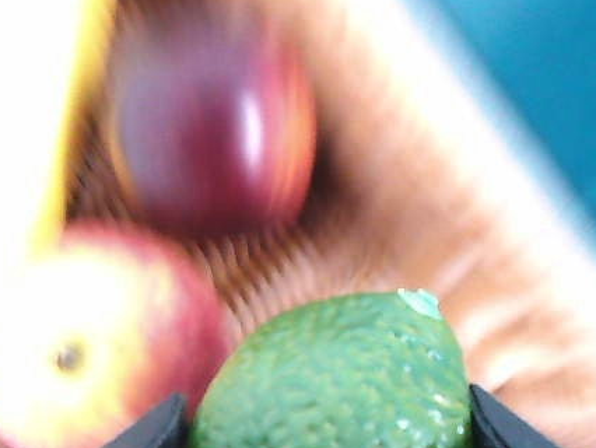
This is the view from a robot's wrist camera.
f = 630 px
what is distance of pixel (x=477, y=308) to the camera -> 7.6 inches
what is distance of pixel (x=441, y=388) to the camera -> 4.3 inches
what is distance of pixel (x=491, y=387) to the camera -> 8.0 inches
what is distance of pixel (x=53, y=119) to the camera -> 8.5 inches
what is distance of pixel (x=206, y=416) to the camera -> 4.6 inches
